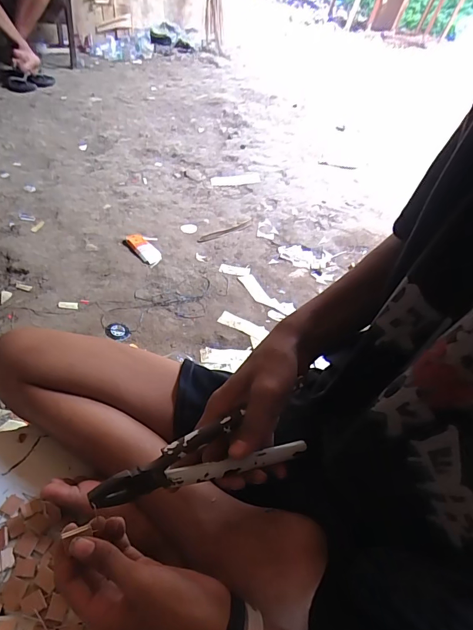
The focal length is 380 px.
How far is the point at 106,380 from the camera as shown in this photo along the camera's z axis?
457 mm

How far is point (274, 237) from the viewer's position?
4.026 feet

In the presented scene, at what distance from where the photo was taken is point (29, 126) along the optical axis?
164.8 cm

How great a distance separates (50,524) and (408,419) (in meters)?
0.401

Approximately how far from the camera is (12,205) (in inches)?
46.71

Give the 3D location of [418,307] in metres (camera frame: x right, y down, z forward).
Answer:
(0.118, 0.001, 0.295)

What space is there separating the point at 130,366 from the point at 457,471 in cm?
35.4

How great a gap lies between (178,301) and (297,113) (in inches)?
60.44

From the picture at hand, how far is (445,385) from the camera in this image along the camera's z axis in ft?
0.837

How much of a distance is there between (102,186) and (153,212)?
0.212 m

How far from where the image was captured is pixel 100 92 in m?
1.991

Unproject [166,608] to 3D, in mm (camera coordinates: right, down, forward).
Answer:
(-49, 206, 229)

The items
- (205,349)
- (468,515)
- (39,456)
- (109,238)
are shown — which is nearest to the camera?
(468,515)

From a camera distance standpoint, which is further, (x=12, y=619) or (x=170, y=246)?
(x=170, y=246)

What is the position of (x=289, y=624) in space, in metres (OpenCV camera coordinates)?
(0.043, 0.260, 0.289)

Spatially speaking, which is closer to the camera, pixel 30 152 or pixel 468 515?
pixel 468 515

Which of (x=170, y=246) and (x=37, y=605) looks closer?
(x=37, y=605)

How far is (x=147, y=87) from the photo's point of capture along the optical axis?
2.220m

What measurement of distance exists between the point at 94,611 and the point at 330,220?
4.135ft

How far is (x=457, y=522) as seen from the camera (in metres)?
0.262

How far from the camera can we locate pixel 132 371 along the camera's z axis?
470mm

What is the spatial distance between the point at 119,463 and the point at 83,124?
1.714 metres

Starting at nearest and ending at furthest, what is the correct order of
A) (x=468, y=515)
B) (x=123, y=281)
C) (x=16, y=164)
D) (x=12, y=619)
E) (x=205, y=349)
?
(x=468, y=515) → (x=12, y=619) → (x=205, y=349) → (x=123, y=281) → (x=16, y=164)
